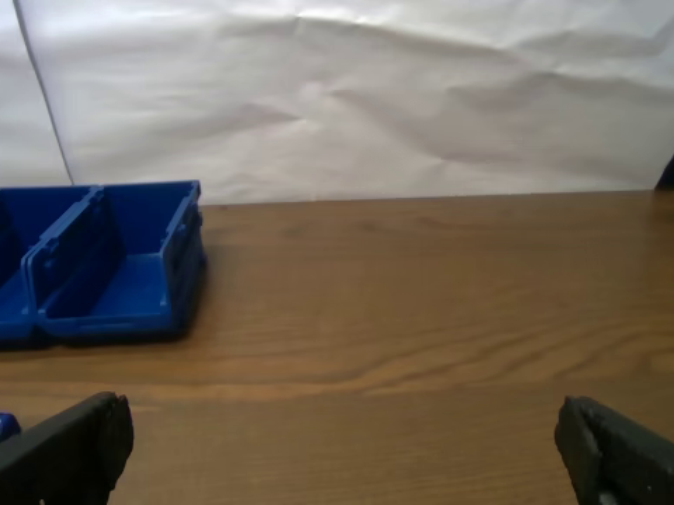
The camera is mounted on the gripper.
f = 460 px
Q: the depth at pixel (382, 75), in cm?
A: Depth: 53.0 cm.
